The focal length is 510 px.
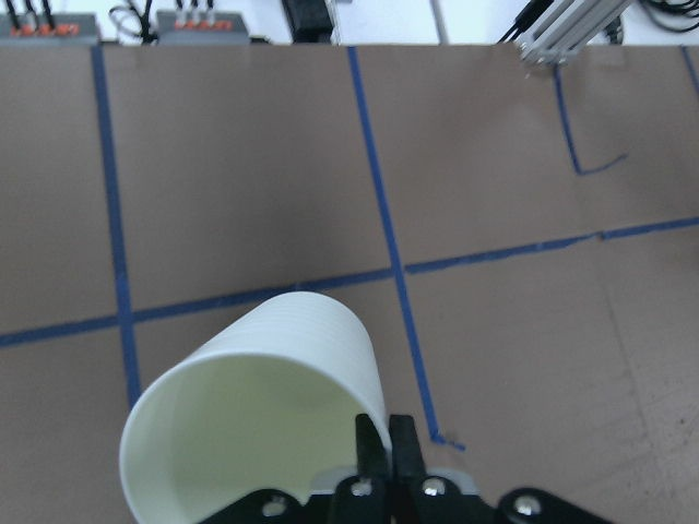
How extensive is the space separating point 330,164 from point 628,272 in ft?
1.163

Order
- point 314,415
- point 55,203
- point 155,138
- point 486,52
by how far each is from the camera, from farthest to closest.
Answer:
point 486,52
point 155,138
point 55,203
point 314,415

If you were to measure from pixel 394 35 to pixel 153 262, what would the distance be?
424 millimetres

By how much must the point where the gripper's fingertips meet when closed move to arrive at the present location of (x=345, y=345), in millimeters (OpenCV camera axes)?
(-15, -31, 3)

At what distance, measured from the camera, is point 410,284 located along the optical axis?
48.1cm

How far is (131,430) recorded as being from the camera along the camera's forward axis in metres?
0.138

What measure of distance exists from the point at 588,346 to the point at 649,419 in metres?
0.100

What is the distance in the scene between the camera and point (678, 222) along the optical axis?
60.8 cm

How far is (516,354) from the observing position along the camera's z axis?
497 mm

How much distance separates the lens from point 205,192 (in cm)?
44.4

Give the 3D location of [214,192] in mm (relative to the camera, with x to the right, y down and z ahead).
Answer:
(-121, -63, 446)

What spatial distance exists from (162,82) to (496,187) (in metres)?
0.345

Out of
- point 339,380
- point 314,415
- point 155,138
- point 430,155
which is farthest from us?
point 430,155

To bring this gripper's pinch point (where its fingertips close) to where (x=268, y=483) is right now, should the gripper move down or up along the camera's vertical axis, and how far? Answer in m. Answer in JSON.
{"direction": "down", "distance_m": 0.023}

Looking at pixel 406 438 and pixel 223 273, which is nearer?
pixel 406 438

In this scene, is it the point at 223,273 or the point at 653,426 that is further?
the point at 653,426

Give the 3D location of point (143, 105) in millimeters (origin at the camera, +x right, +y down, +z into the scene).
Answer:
(-184, -140, 447)

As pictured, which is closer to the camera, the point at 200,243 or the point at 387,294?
the point at 200,243

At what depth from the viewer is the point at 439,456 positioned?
448mm

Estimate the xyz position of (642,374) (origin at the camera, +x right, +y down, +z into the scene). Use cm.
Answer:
(30.8, 11.8, 53.7)

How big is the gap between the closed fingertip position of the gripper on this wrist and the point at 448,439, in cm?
32.0

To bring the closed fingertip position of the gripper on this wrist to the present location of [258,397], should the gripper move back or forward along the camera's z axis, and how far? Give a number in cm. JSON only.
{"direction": "forward", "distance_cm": 4.9}

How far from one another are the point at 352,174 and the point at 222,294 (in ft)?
0.557

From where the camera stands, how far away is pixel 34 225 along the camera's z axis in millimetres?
397

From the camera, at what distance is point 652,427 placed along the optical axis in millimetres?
525

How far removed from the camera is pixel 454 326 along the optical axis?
1.589 feet

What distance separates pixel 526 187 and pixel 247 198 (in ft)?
0.987
